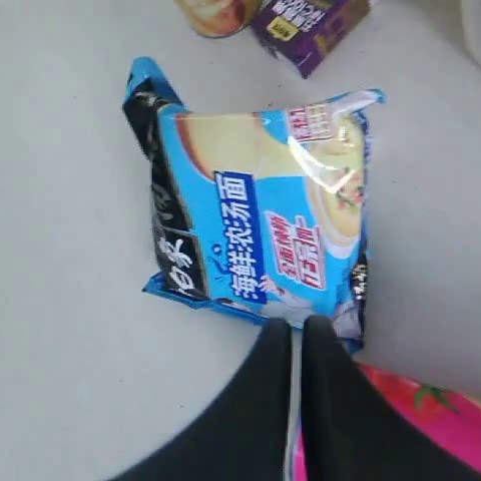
Q1. Homework: given the wrist camera view, must the robot's hand move up or down to point directly at the purple carton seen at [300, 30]?
A1. up

Q2. Would moving the gripper 0.7 metres in its pointing direction leave it still before the purple carton? Reply YES or NO.
A2. NO

Q3. How far across, left or right, is the purple carton from the jaws?
A3. right: 0.004 metres

